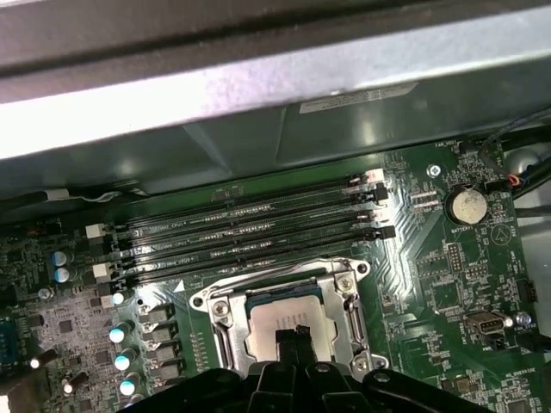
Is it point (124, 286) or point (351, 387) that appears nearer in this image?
point (351, 387)

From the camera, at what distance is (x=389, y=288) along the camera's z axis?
195 mm

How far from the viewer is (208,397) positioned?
9.3 cm

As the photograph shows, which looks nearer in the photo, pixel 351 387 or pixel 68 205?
pixel 351 387

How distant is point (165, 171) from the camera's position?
153 mm

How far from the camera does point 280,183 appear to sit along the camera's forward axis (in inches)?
7.57

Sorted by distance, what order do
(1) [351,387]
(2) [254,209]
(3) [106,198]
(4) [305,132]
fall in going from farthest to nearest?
(2) [254,209] > (3) [106,198] > (4) [305,132] > (1) [351,387]

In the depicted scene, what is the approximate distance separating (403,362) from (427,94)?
15.8 cm

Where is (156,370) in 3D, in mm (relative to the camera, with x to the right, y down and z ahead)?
(-65, 89, 188)

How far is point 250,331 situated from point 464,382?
128 mm

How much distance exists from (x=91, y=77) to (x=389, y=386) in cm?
10.7

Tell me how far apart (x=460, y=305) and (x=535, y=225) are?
3.00 inches

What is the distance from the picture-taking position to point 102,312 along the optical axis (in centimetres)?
18.9

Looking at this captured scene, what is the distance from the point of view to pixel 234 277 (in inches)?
7.50

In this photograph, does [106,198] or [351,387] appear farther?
[106,198]

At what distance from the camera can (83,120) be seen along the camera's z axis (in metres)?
0.043

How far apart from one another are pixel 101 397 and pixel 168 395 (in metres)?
0.130

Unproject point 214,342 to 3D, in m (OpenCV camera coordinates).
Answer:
(-0.033, 0.074, 0.191)

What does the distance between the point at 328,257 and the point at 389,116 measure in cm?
9.4

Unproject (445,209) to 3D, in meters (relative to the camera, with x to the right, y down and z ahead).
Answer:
(0.099, 0.000, 0.197)

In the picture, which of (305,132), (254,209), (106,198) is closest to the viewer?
(305,132)

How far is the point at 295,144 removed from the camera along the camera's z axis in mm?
137

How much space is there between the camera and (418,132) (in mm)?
164
